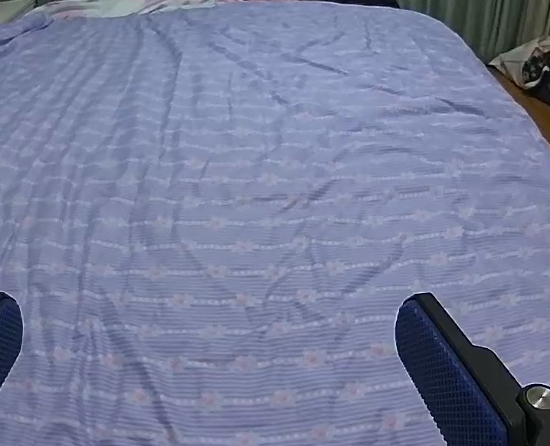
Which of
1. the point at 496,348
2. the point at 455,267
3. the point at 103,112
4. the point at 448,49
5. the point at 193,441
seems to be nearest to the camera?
the point at 193,441

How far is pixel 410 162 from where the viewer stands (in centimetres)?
90.0

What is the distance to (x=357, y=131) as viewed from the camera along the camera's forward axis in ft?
3.19

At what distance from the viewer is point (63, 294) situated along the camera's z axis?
653 millimetres

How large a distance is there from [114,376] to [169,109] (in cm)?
64.0

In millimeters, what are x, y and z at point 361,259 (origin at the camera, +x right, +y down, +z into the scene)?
(133, 58, 717)

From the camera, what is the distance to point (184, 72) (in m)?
1.15

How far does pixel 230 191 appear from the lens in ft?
2.70

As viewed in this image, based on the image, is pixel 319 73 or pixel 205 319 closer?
pixel 205 319

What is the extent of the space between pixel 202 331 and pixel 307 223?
257 mm

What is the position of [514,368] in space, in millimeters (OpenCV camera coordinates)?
(331, 207, 570)

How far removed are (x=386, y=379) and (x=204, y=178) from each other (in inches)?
18.73

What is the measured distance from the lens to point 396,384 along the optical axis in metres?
0.56

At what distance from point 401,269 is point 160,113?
61.9cm

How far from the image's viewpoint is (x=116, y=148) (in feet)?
2.96

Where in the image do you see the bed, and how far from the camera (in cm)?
(243, 184), 83.5 cm

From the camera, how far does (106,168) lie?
2.807 ft

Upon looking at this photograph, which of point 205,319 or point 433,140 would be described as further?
point 433,140
